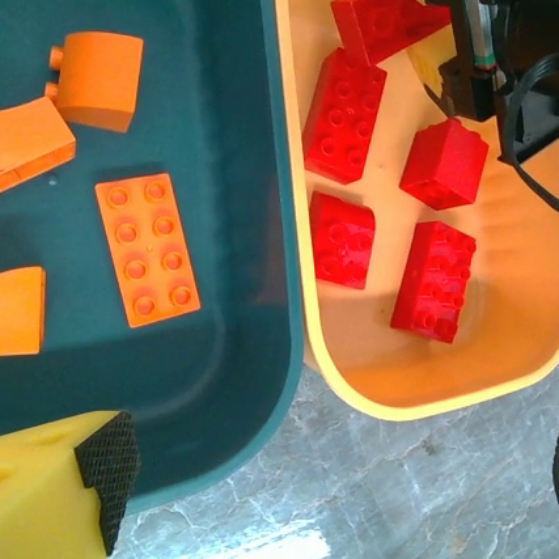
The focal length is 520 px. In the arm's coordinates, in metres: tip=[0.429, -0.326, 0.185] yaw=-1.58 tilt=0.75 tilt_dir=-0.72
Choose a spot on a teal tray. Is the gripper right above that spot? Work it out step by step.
Teal tray: at (255, 364)
Going straight down, the gripper lands at: (164, 353)
Gap right in the picture ≈ 0.029 m
Gap up in the picture ≈ -0.003 m
Picture right, in the arm's axes = (cos(yaw), sin(yaw)) = (cos(-1.58), sin(-1.58)) = (-0.009, -1.000)
Picture up, in the arm's axes = (-sin(yaw), cos(yaw)) = (1.000, -0.009)
Move = gap right × picture right + gap up × picture up = 0.029 × (-0.009, -1.000) + (-0.003) × (1.000, -0.009) = (-0.003, -0.029) m
Goal = tip + move = (0.429, -0.326) + (-0.003, -0.029) = (0.426, -0.355) m
Distance to move = √((-0.003)² + (-0.029)²) = 0.029 m
Lined up (within 0.02 m)? 0.029 ≥ 0.02, so no
